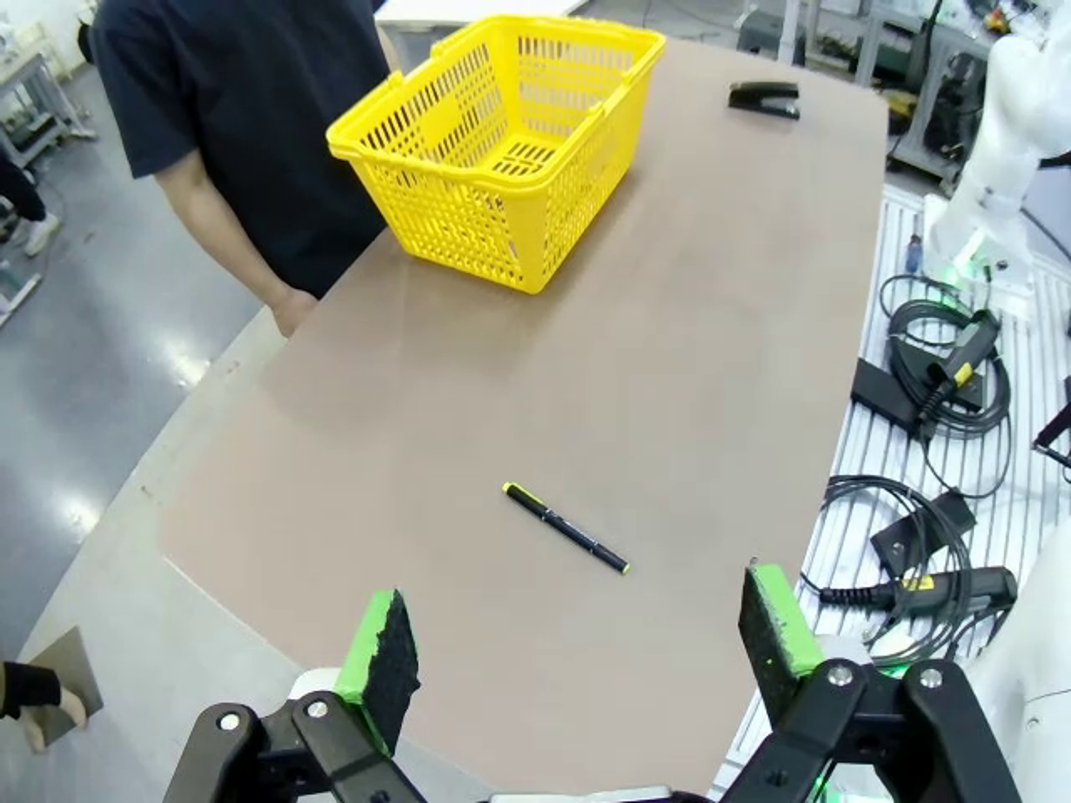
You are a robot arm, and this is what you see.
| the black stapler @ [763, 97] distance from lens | 32.3 inches |
